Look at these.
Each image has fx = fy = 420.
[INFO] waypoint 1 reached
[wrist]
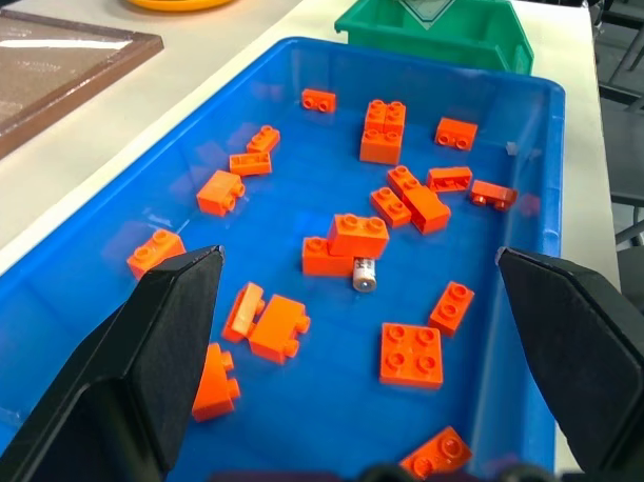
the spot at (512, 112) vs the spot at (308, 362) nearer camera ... spot at (308, 362)
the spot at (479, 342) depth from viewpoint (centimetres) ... 22.2
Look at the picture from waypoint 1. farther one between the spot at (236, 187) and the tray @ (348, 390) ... spot at (236, 187)
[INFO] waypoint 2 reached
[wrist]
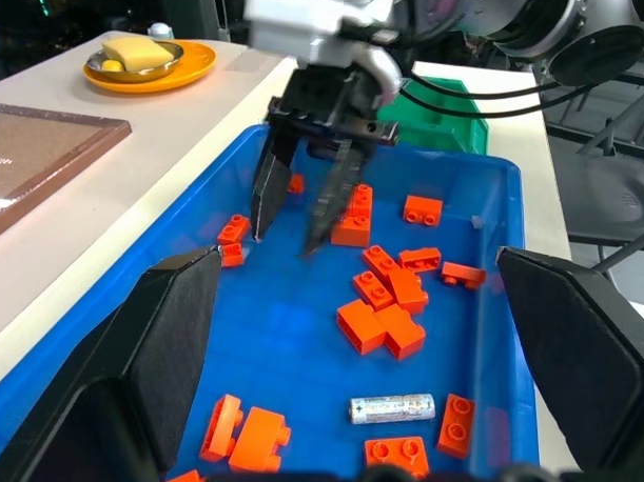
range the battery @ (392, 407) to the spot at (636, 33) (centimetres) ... 30.2
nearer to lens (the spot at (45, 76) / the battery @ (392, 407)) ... battery @ (392, 407)
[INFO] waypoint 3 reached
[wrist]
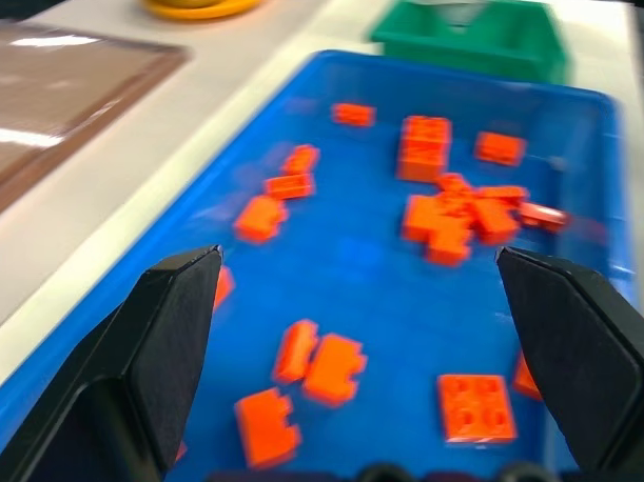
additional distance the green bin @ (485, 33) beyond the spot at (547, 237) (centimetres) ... 13.6
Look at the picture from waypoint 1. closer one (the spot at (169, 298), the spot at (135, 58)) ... spot at (169, 298)
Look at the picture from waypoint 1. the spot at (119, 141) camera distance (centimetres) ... 36.1
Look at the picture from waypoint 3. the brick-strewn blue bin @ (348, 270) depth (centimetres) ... 26.6
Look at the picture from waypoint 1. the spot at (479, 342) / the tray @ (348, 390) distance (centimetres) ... 7.5
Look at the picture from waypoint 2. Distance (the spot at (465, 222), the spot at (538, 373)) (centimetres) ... 28.9
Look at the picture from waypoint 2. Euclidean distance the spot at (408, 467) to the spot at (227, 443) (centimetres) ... 9.2
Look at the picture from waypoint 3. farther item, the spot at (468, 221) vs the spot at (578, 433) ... spot at (468, 221)
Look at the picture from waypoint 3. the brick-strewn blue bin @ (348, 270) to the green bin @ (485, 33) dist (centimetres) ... 31.1
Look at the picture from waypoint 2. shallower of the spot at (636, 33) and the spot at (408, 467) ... spot at (408, 467)
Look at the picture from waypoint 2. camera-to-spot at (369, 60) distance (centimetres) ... 21.5
